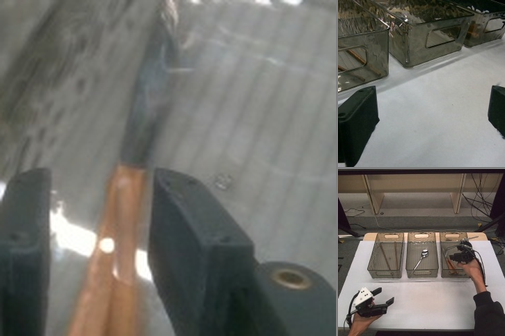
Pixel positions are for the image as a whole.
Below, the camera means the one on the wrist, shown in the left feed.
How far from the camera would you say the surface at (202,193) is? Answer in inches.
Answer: Roughly 3.6 in.
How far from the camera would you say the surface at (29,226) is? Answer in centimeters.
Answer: That's 7.6 cm.
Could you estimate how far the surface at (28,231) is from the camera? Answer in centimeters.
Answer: 7.5 cm from the camera.
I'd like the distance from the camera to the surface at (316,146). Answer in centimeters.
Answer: 22.3 cm or so.
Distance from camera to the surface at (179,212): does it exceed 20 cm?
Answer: Nope.
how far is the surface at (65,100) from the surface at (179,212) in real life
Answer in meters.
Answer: Around 0.141 m.
